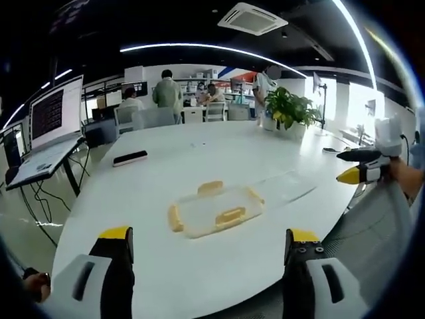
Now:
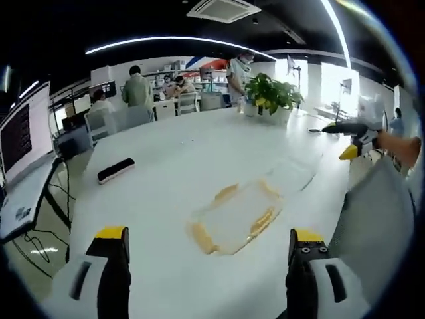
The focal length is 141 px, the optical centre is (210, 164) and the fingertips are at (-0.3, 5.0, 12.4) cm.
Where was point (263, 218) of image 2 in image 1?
[231, 213]
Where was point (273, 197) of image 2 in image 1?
[256, 201]
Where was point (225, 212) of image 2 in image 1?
[203, 204]
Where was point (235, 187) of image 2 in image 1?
[219, 184]
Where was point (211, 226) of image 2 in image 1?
[186, 212]
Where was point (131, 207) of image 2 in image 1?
[132, 189]
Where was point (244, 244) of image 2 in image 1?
[209, 233]
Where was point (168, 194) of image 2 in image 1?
[164, 182]
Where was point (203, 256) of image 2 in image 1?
[170, 233]
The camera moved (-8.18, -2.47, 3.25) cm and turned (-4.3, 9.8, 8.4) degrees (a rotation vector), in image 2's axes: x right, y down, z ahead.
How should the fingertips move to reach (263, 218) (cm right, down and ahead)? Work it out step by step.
In image 1: (231, 213)
Lens distortion: too large to triangulate
Depth ≈ 21.4 cm
Right of the camera ≈ 9.0 cm
Down from the camera ≈ 9.3 cm
From the fingertips = (right, down, depth) − fingertips = (9.0, 9.3, 21.4) − (-0.3, 5.0, 12.4) = (9.3, 4.3, 9.0) cm
Between the fingers? no
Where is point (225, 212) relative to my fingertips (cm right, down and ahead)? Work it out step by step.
In image 1: (203, 204)
Lens distortion: small
With the camera's turn undone = (203, 204) rotated by (4.3, -9.8, -8.4) degrees = (184, 196)
Parallax in x = 184 − 225 = -41 px
Pixels from centre = 184 − 210 = -26 px
Depth = (focal length × move right − pixels from centre × move ahead) / parallax = (141 × (-8.18) − (-26) × 3.25) / (-41) = (-1153.38 − (-84.5)) / (-41) = -1068.88 / (-41) = 26.1 cm
Right of the camera ≈ 2.9 cm
Down from the camera ≈ 9.3 cm
From the fingertips = (right, down, depth) − fingertips = (2.9, 9.3, 26.1) − (-0.3, 5.0, 12.4) = (3.2, 4.3, 13.7) cm
Between the fingers? no
